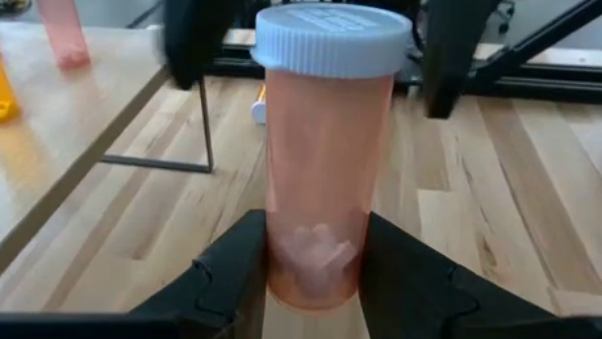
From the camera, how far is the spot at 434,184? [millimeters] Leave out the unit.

425

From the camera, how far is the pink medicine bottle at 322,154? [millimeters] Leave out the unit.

79

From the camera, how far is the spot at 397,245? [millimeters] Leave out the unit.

85

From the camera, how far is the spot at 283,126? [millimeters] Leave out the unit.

80

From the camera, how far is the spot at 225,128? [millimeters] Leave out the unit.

499

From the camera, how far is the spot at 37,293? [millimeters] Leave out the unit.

314

